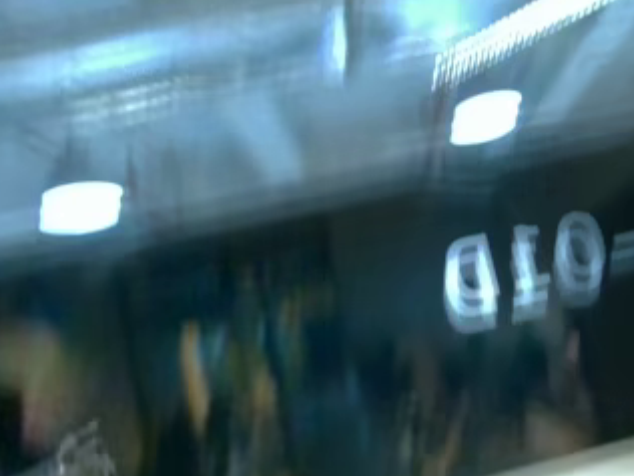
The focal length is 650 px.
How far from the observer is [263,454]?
979mm

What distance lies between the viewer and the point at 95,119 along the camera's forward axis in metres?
1.916

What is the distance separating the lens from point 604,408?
89.1cm

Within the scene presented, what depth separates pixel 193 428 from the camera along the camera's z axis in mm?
1038

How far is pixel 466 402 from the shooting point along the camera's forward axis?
0.943m

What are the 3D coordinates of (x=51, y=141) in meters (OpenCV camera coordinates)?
(-0.729, -0.272, 1.994)

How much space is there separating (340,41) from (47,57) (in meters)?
0.799

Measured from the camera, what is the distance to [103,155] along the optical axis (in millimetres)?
1842

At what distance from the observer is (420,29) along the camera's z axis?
1805 millimetres

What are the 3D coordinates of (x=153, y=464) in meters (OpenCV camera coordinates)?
(-0.233, 0.334, 1.018)

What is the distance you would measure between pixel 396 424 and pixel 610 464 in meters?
0.315

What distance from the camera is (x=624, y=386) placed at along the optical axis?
0.897 meters

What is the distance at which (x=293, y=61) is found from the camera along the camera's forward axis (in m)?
1.869

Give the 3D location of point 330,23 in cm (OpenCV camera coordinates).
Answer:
(4.5, -61.2, 187.6)
